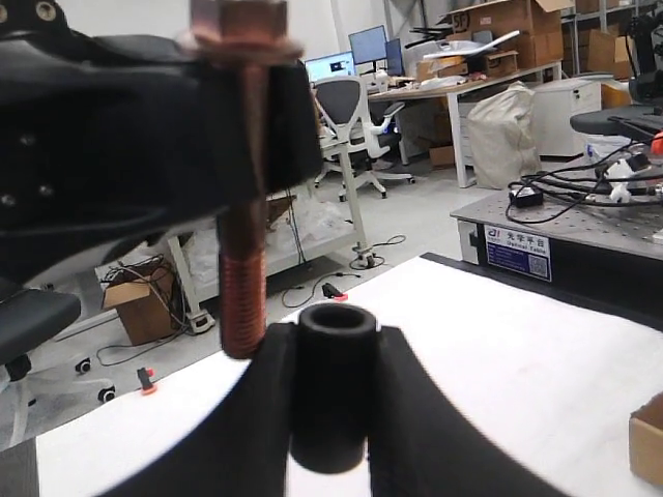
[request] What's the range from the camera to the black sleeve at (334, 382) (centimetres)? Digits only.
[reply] 11
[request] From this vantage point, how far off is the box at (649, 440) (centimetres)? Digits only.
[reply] 37
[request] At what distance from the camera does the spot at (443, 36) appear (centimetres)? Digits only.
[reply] 481
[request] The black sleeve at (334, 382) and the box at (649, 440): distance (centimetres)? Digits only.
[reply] 37
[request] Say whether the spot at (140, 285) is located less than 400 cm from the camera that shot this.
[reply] yes
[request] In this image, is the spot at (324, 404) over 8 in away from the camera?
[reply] no
